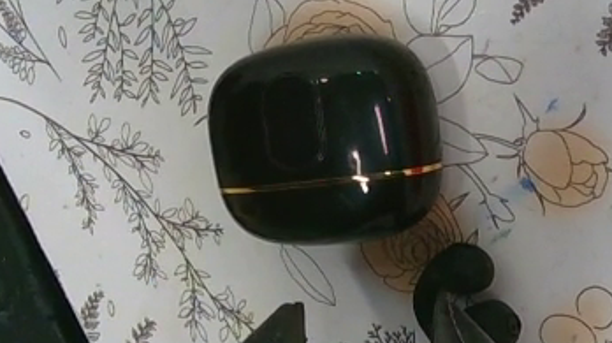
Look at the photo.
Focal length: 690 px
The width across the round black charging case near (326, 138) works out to 5.0 cm.
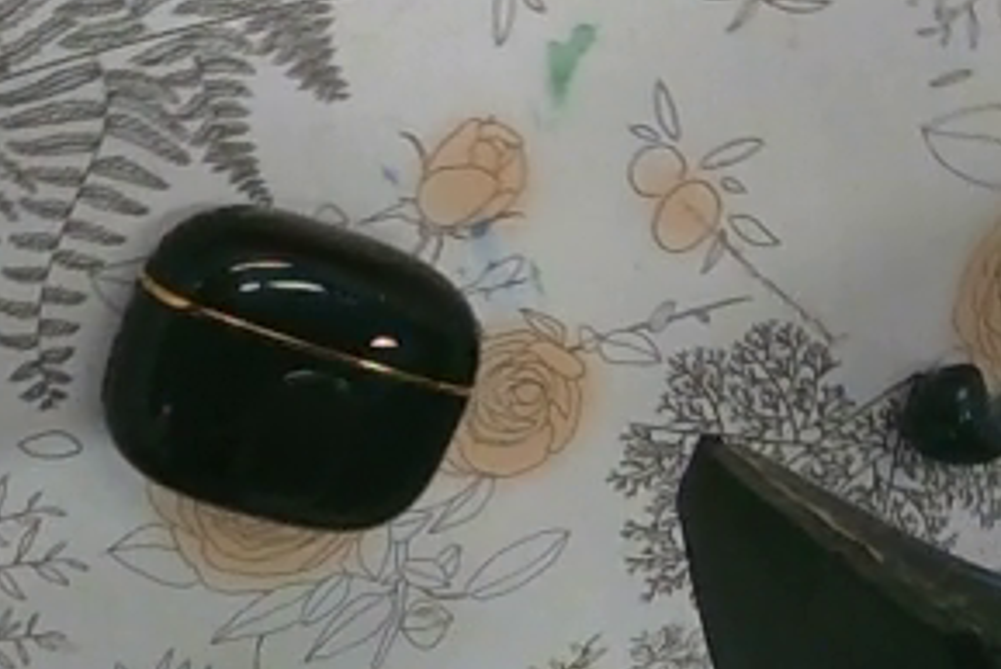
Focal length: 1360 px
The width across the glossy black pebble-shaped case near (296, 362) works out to 5.0 cm.
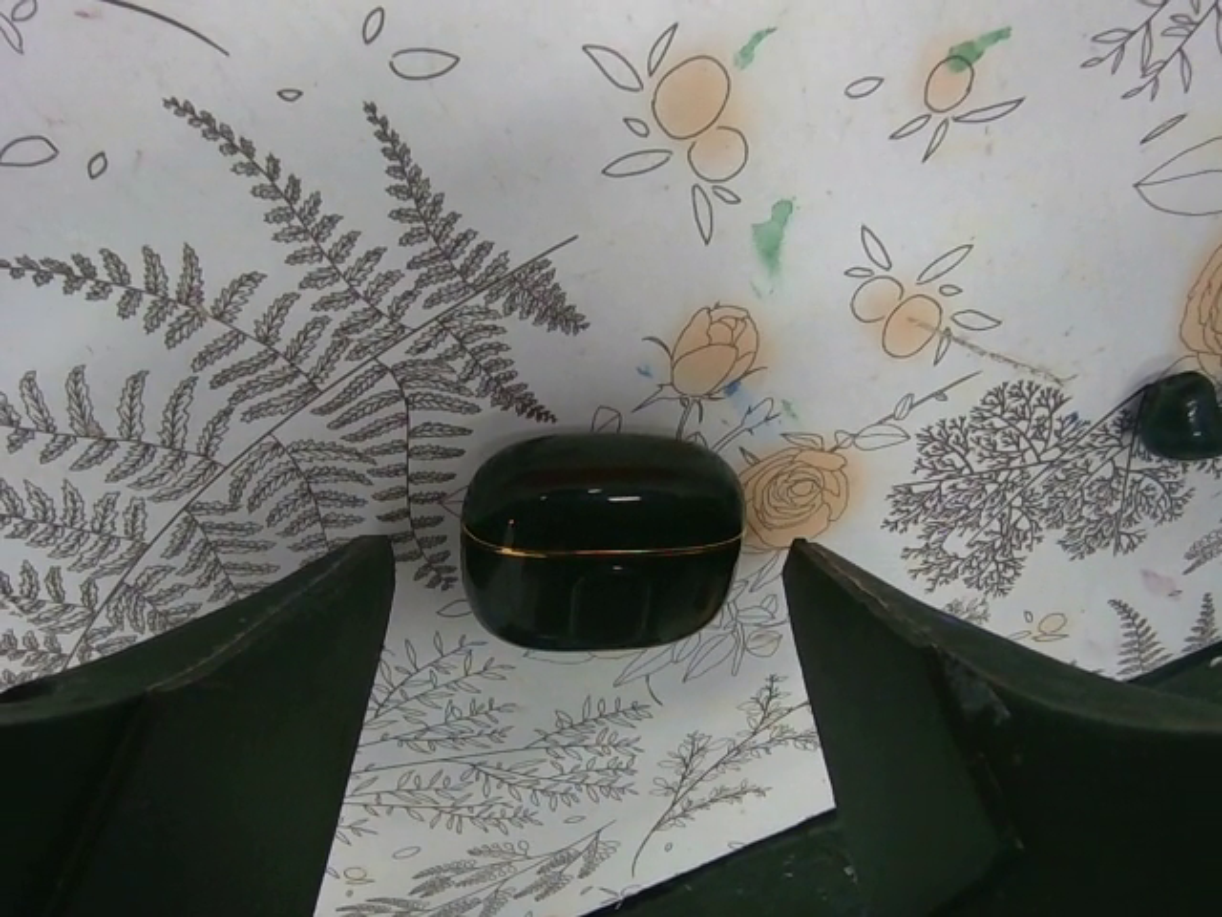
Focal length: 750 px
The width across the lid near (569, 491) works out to 2.1 cm.
